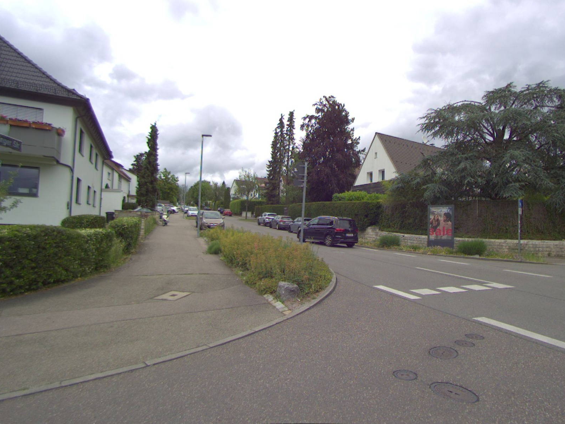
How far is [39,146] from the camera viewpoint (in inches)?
650

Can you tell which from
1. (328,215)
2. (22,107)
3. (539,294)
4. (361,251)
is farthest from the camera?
(328,215)

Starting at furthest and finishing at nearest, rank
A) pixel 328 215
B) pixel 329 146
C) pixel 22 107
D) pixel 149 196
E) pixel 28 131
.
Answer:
1. pixel 329 146
2. pixel 149 196
3. pixel 328 215
4. pixel 22 107
5. pixel 28 131

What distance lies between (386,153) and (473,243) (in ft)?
74.6

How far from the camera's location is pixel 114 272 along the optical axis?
9320mm

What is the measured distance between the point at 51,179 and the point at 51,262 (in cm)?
1230

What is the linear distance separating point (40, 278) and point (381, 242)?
16.3 meters

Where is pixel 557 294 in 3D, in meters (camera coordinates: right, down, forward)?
(5.80, 1.67, 6.94)

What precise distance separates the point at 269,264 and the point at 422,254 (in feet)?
32.5

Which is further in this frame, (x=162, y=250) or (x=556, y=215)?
(x=556, y=215)

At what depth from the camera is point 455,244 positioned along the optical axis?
16.9 m

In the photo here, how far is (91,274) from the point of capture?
9.12 metres

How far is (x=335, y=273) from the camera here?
31.8ft

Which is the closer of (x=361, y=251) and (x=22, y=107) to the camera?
(x=361, y=251)

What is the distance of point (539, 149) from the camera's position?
23505 mm

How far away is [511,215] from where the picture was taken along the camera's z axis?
20.4 m

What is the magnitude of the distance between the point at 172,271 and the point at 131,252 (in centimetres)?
432

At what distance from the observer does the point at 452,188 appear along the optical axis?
77.4 feet

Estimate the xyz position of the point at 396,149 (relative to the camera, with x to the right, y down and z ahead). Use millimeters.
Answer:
(13086, -6913, 39272)

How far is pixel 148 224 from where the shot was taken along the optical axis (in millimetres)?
25357

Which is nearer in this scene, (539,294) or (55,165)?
(539,294)

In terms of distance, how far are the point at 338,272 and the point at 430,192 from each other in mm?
14705

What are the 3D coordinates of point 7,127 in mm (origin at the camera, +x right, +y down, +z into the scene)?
(-11963, -3564, 16092)
